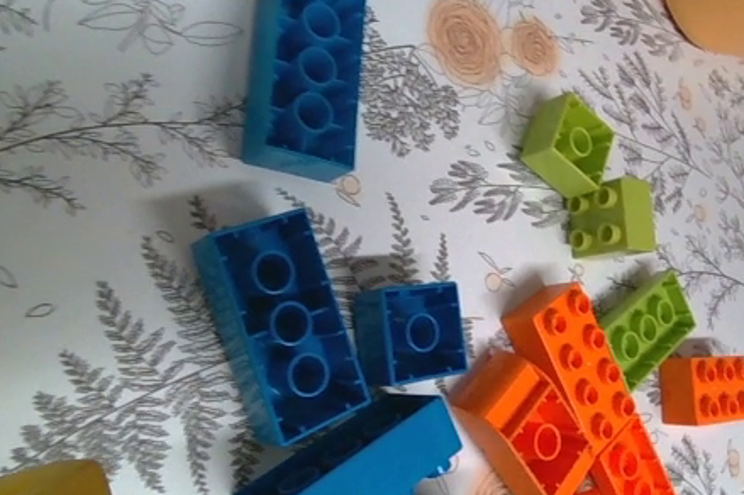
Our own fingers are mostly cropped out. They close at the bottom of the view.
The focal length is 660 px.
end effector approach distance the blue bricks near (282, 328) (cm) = 9.9
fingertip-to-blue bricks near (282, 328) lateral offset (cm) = left 4.6
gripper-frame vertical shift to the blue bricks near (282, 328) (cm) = down 3.8
